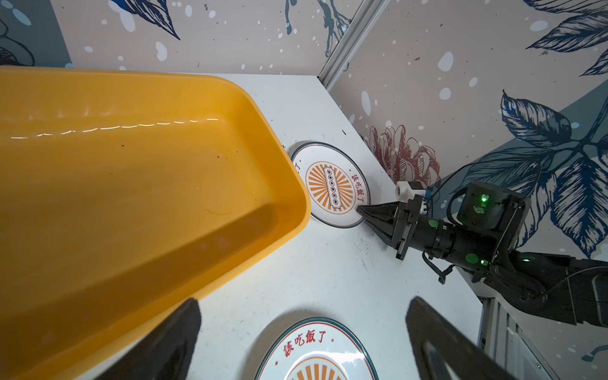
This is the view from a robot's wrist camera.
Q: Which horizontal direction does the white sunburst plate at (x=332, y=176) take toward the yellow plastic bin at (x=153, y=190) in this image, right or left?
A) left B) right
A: A)
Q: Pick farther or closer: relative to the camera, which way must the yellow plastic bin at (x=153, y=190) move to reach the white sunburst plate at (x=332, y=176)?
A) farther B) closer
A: A)
